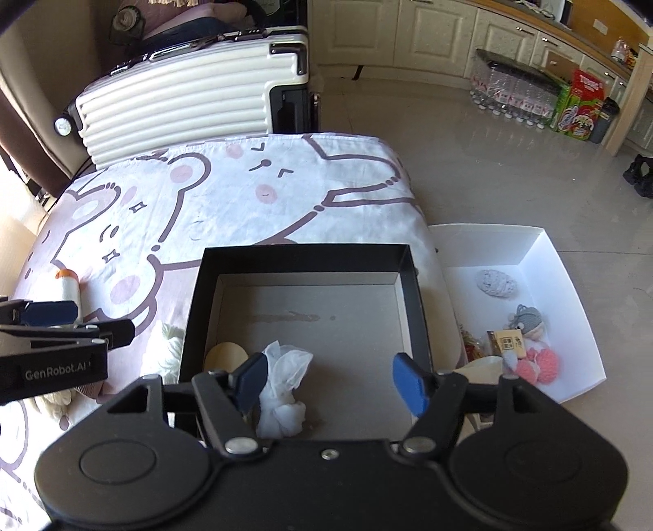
For this photo, is the spot at (410, 279) or the spot at (343, 86) closer to the camera?
spot at (410, 279)

how far the spot at (343, 86) from the spot at (252, 118)
Use centimeters. Leave out the unit.
79.6

Which is the far one, the spot at (428, 419) or the spot at (154, 150)?
spot at (154, 150)

Estimate depth: the spot at (237, 199). Use centimeters. Leave out the unit.
41.2

